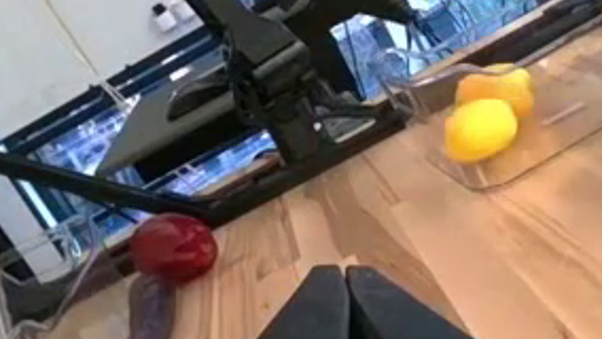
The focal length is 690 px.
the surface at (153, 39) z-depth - 3164 mm
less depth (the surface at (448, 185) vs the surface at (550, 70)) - The surface at (448, 185)
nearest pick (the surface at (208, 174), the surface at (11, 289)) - The surface at (11, 289)
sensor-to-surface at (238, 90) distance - 738 mm
